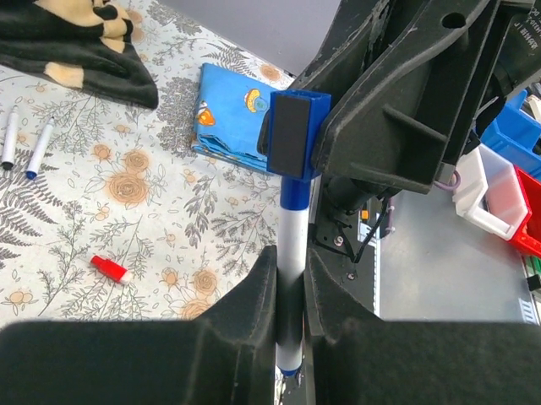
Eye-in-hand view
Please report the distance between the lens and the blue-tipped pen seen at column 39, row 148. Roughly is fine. about 386 millimetres
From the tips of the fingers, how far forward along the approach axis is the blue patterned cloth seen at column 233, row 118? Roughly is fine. about 359 millimetres
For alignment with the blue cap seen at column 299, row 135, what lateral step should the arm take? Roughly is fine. right 3 millimetres
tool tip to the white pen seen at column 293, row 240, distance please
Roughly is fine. about 40 millimetres
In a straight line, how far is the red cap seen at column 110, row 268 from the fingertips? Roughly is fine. about 282 millimetres
